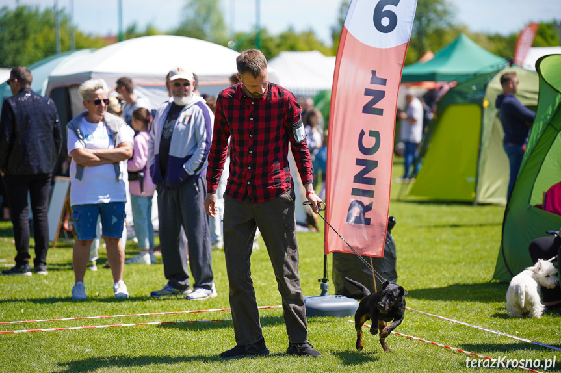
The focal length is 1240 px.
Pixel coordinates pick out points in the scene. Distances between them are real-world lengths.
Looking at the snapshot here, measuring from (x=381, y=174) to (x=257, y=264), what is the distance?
533 centimetres

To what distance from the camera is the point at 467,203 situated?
24.2m

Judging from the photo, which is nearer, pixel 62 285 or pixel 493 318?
pixel 493 318

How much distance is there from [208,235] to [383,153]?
7.60ft

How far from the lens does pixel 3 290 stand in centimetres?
1161

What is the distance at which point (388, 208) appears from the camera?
29.0ft

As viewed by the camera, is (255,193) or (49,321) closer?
(255,193)

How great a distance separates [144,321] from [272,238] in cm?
245

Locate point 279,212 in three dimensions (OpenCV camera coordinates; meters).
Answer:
(0.00, 0.15, 7.18)

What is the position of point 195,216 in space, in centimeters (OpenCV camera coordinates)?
(-71, 26, 1045)

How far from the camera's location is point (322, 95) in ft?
125

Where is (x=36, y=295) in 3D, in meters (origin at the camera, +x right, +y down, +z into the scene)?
(-2.19, 0.99, 11.12)

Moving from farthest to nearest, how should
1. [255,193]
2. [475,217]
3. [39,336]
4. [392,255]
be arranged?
[475,217] > [392,255] > [39,336] > [255,193]

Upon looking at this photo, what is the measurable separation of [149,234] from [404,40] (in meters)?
6.20

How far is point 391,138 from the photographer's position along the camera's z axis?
29.3ft

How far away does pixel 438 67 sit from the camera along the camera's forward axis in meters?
35.9

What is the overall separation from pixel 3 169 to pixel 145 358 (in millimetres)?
5697

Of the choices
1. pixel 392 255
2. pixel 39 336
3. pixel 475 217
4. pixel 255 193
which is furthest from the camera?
pixel 475 217

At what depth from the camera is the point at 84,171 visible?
1044 centimetres

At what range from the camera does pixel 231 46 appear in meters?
35.8

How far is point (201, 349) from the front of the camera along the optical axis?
26.0ft

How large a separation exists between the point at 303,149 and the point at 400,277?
17.4 feet

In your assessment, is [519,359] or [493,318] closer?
[519,359]
